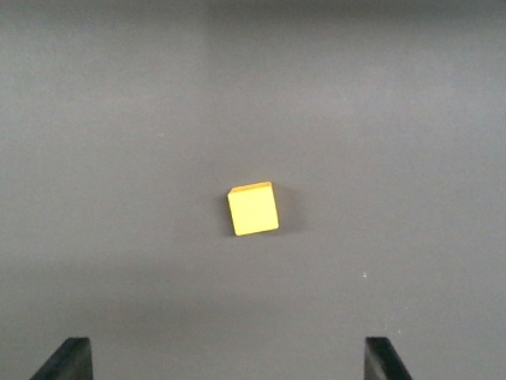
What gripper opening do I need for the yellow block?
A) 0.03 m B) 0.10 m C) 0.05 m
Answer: C)
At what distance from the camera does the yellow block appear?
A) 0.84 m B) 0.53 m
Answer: B)
